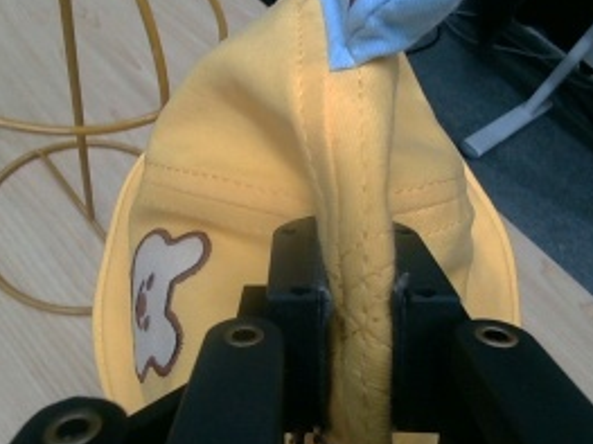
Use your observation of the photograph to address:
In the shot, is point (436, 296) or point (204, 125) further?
point (204, 125)

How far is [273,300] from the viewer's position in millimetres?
78

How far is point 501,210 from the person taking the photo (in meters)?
1.395

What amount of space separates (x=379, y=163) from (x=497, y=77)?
6.253 ft

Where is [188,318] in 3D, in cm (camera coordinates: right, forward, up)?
(-3.0, 13.3, -2.7)

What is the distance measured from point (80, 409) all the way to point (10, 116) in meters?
0.432

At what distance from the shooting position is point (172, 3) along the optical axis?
554mm

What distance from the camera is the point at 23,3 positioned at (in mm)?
497

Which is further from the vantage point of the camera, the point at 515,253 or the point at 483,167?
the point at 483,167

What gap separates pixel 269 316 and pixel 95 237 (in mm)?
331

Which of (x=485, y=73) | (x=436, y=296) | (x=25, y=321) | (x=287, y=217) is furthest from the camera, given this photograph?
(x=485, y=73)

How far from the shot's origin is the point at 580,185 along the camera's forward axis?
1.547 meters

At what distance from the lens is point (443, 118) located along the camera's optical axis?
5.167 ft

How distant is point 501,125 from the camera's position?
1567 mm

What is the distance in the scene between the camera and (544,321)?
0.439 m

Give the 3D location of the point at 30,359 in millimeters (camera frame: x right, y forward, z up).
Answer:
(-174, 314, -90)

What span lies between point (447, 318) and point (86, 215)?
357 mm
